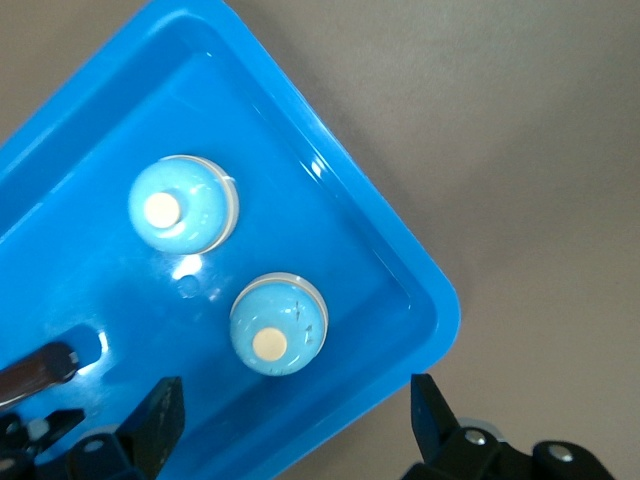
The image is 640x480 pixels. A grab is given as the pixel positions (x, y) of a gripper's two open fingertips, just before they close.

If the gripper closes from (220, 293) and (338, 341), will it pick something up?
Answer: Yes

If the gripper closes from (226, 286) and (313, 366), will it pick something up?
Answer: Yes

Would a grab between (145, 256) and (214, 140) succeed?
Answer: Yes

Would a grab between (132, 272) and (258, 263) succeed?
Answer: No

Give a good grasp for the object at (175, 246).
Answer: [[177, 141], [201, 268]]

